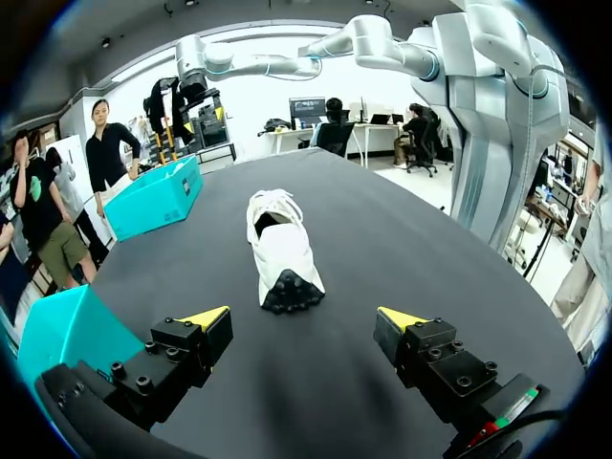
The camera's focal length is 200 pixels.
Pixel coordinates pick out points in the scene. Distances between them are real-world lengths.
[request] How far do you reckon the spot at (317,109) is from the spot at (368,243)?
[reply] 326.7 cm
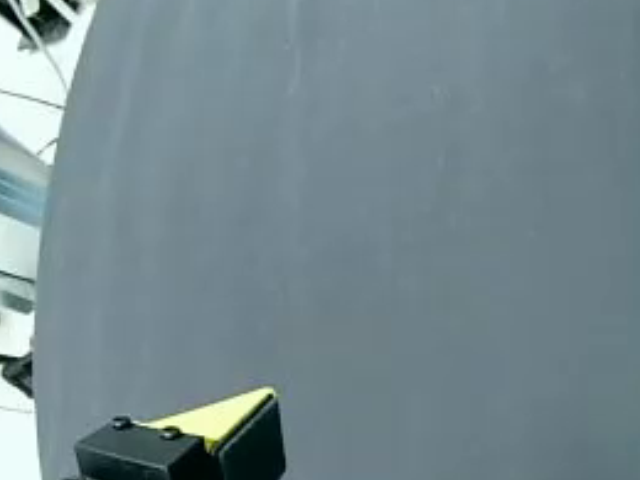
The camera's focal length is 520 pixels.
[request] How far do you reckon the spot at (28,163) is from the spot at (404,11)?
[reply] 78.7 cm
